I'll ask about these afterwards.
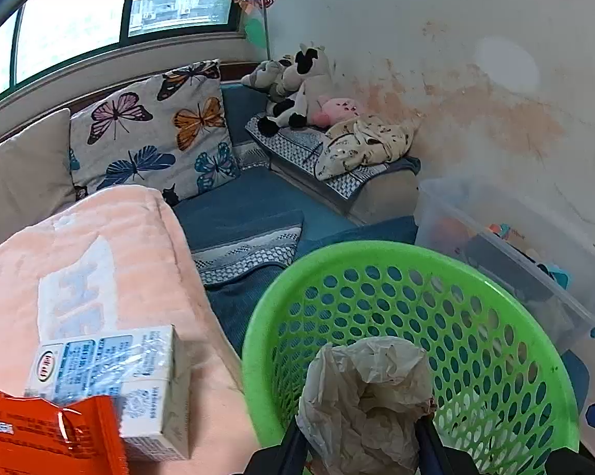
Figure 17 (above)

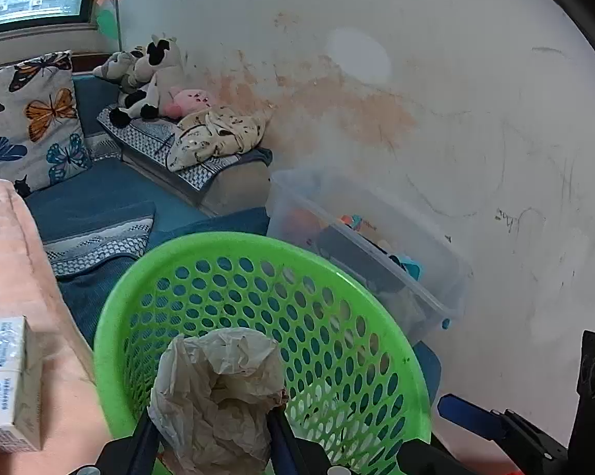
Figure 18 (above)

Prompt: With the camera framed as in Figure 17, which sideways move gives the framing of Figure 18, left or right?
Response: Right

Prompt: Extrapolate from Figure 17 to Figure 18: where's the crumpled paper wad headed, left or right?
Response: Left

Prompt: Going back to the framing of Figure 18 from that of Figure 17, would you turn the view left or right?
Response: Right

